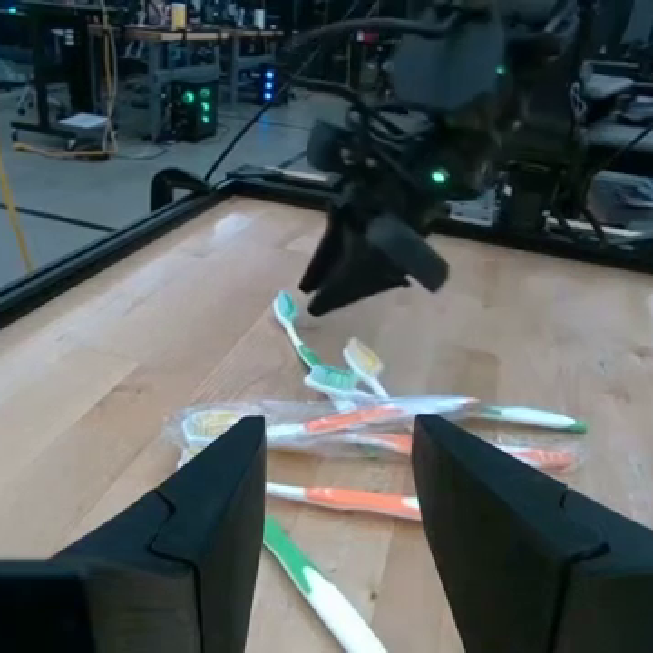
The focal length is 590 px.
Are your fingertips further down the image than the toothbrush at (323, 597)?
No.
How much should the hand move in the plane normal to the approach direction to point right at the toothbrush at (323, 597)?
It's 7 mm right and 133 mm down.
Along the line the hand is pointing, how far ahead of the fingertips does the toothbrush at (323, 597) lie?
Around 97 mm forward.
